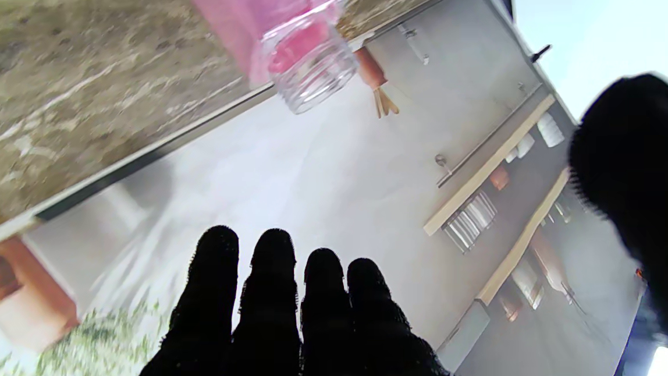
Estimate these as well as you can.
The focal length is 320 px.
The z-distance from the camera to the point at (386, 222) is 698 millimetres.
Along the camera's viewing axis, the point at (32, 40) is 196 millimetres out.
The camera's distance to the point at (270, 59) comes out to 161 millimetres.
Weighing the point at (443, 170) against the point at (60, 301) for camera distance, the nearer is the point at (60, 301).
